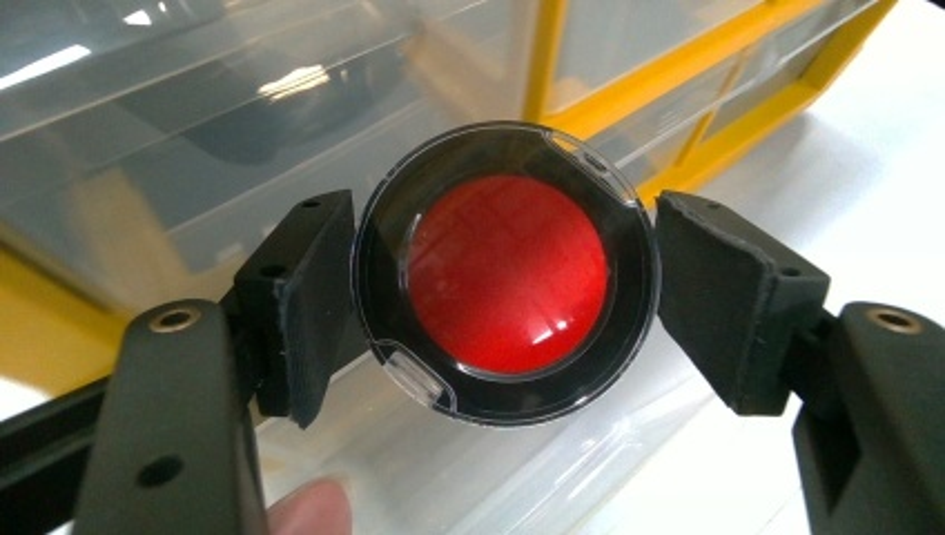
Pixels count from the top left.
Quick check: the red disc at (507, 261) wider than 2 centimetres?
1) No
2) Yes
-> 2
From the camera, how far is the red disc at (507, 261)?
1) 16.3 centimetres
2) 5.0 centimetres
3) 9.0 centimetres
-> 3
